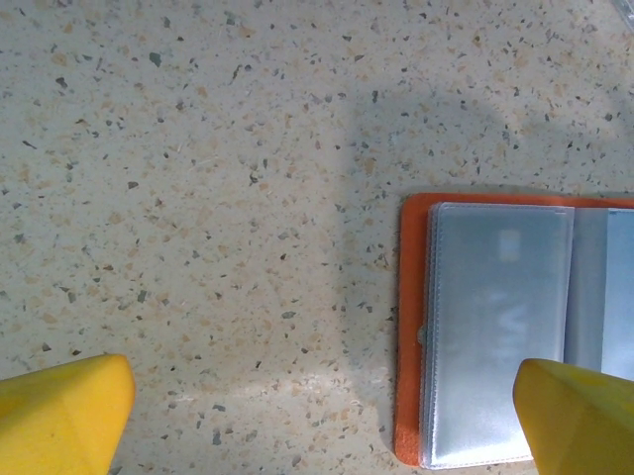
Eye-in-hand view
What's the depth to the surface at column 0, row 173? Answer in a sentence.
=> The distance between the lens and the surface at column 0, row 173 is 111 millimeters.
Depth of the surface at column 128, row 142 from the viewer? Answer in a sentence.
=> The picture puts the surface at column 128, row 142 at a depth of 119 millimeters.
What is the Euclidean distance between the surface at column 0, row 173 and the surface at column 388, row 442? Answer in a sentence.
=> The estimated distance from the surface at column 388, row 442 to the surface at column 0, row 173 is 156 millimeters.
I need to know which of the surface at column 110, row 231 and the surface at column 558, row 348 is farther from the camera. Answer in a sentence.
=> Measured from the camera, the farther of the surface at column 110, row 231 and the surface at column 558, row 348 is the surface at column 558, row 348.
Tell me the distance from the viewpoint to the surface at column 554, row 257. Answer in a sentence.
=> The camera sees the surface at column 554, row 257 at a depth of 143 millimeters.
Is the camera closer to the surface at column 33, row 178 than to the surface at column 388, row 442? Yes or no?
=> yes
